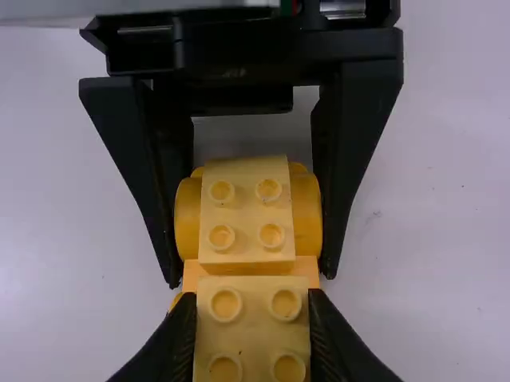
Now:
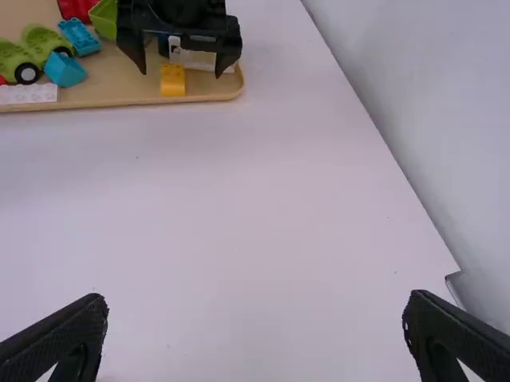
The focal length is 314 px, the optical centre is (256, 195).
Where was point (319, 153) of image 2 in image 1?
out of view
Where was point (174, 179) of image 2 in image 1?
out of view
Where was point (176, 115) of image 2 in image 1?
out of view
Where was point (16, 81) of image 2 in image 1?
out of view
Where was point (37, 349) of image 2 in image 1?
on the gripper
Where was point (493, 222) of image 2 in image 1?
out of view
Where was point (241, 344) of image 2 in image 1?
out of view
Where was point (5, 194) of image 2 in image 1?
out of view
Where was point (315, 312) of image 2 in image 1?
out of view
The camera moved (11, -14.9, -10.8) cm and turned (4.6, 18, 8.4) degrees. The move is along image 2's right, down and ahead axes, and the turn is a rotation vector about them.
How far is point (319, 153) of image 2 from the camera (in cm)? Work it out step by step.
In image 1: out of view, so can't triangulate
Estimated depth: about 43.1 cm
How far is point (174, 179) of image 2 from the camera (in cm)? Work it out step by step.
In image 1: out of view, so can't triangulate
Estimated depth: about 37.1 cm
